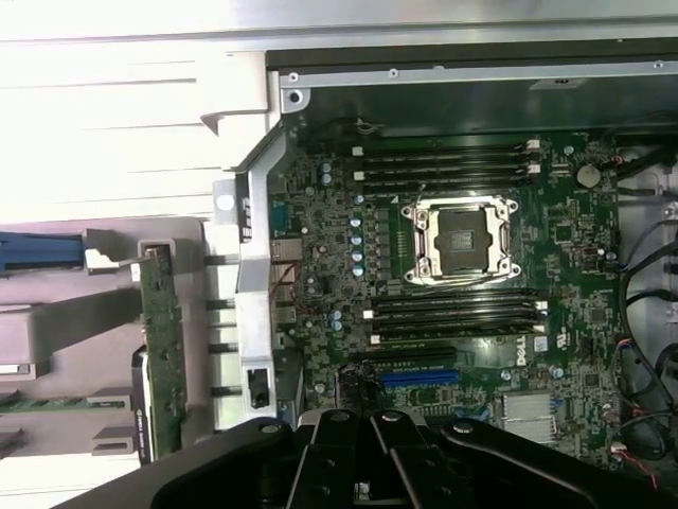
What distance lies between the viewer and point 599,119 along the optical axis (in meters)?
0.329

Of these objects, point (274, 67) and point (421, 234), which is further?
point (421, 234)

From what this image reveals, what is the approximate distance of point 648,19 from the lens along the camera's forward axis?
14.59 inches

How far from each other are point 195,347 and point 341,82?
0.882 ft

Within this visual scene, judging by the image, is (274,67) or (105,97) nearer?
(274,67)

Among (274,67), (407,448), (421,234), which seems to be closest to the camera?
(407,448)

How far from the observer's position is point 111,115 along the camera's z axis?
369mm

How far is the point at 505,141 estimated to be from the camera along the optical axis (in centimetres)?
35.6

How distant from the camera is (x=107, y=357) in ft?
1.213

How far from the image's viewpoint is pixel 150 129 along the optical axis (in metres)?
0.371

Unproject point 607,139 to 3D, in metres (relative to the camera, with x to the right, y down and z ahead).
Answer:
(0.237, -0.105, 0.363)

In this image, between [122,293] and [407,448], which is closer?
[407,448]

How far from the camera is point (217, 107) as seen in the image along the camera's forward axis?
8.11 inches

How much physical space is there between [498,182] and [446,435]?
303 mm

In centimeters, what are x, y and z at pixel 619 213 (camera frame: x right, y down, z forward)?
(25.5, -4.2, 37.5)

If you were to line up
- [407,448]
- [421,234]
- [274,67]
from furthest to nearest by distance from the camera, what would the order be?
[421,234], [274,67], [407,448]

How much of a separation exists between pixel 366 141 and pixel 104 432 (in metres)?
0.338

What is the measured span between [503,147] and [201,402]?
1.143ft

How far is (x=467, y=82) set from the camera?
0.213 m

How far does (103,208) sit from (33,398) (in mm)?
180

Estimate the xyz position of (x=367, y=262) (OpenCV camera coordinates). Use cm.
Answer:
(2.5, 0.3, 36.0)

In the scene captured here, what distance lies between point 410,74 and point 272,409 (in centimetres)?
18.3

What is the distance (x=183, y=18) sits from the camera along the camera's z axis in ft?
1.204
